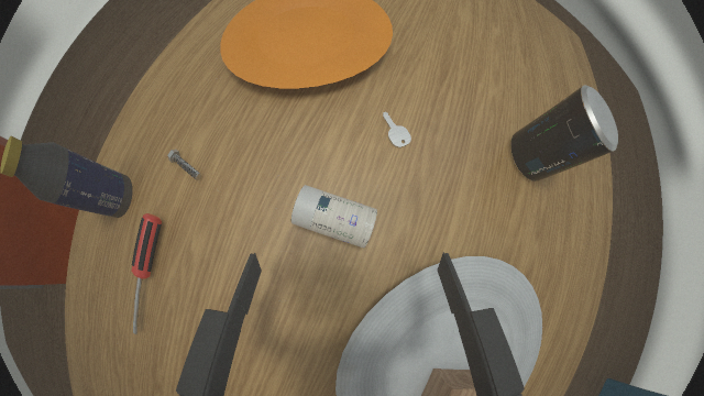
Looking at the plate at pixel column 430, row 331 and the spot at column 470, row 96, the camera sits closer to the plate at pixel column 430, row 331.
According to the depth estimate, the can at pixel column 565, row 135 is fifteen centimetres from the camera.
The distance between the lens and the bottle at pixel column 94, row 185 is thirteen centimetres.
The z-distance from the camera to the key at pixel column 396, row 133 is twenty-two centimetres.
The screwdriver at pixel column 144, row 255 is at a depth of sixteen centimetres.
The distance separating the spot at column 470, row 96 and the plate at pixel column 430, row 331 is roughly twenty-six centimetres.
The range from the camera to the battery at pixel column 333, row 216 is seventeen centimetres.
